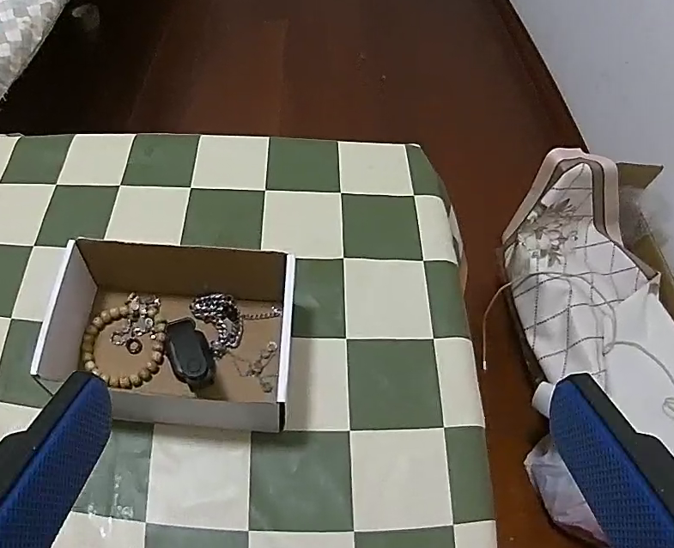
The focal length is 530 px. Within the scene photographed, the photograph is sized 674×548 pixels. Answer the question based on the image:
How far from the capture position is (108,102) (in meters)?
1.214

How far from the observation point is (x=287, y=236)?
49.2 centimetres

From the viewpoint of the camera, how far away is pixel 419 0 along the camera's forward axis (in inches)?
64.76

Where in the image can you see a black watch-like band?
(190, 357)

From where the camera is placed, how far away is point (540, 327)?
786 millimetres

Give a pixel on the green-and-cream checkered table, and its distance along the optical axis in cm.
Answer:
[300, 544], 34.7 cm

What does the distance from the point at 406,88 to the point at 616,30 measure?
0.581 meters

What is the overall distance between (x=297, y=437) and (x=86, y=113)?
1.123 meters

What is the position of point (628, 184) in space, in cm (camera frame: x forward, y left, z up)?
(81.6, -51.2, 14.7)

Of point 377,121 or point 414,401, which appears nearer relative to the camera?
point 414,401

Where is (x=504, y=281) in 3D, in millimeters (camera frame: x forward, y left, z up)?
(881, -288, -16)

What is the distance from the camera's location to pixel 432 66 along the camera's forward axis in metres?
1.425

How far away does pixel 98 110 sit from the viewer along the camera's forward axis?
119.3 cm

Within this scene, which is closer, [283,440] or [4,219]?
[283,440]

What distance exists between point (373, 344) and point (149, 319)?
0.188 meters

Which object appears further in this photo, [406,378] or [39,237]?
[39,237]

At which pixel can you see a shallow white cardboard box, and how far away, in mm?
(59,295), 358 mm

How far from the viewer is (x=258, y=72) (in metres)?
1.329

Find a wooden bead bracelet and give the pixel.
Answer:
[117,347]

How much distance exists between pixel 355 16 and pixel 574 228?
106.7 centimetres

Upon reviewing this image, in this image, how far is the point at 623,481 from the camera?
0.080m
